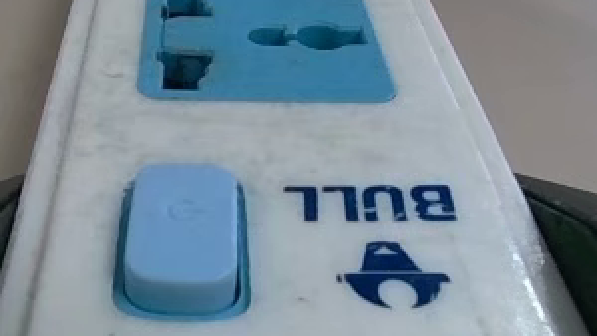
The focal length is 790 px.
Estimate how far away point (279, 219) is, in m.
0.081
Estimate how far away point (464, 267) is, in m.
0.076
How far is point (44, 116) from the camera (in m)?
0.096
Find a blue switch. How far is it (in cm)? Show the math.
Pixel: (180, 265)
Opposite edges: (122, 241), (243, 241)
Size in pixels = 243 - 122 = 121 px
Real size ≈ 1.1 cm
Distance = focal length × real size / size in pixels = 790 × 1.1 / 121 = 7.2 cm
